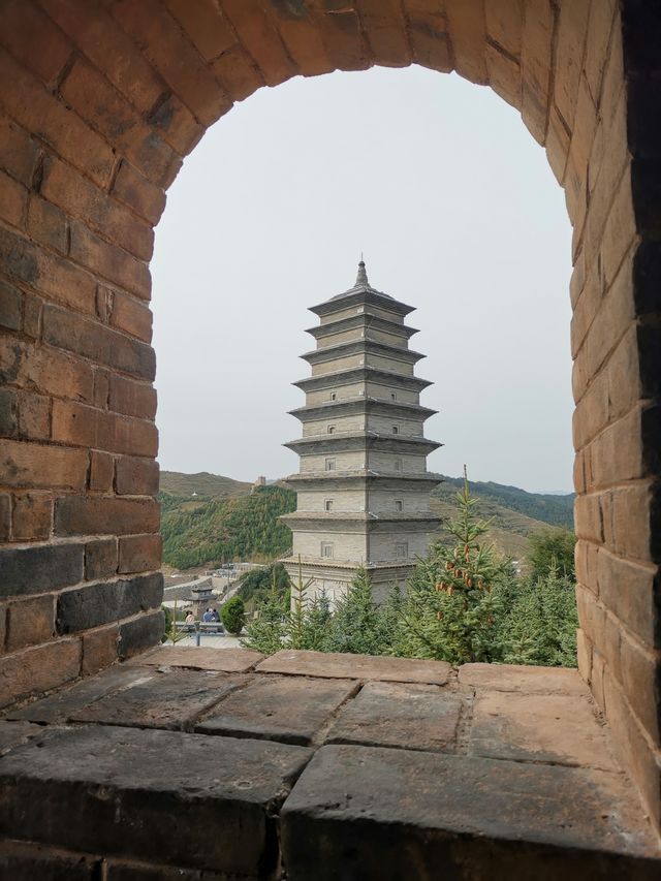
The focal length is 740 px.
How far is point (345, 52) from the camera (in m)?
1.66
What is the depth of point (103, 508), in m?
1.67
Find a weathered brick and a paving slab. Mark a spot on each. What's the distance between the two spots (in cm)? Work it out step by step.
Weathered brick: at (97, 342), depth ≈ 167.4 cm
Paving slab: at (355, 667), depth ≈ 168.8 cm
Offset across the image ≈ 94.1 cm
Depth offset = 168.8 − 167.4 = 1.4 cm
Total distance = √(offset across the image² + depth offset²) = √(94.1² + 1.4²) = 94.1 cm
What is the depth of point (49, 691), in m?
1.53
